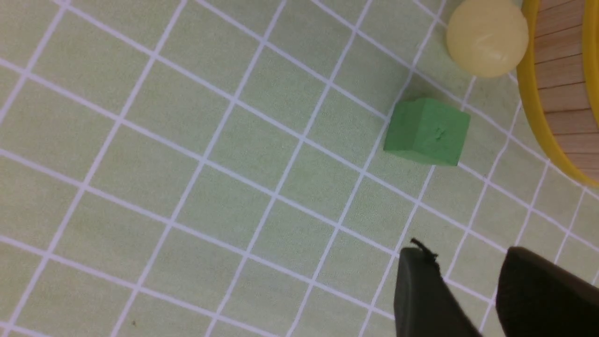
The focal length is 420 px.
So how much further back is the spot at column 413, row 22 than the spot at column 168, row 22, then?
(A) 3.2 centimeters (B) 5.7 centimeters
(B) 5.7 centimeters
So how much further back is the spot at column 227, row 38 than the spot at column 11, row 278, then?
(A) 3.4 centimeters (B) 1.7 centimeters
(A) 3.4 centimeters
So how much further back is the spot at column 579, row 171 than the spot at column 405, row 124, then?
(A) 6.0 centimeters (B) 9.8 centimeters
(A) 6.0 centimeters
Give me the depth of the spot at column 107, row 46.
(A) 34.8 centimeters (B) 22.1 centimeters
(B) 22.1 centimeters
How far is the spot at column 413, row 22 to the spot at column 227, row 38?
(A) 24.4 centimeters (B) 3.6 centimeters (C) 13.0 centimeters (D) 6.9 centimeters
(C) 13.0 centimeters
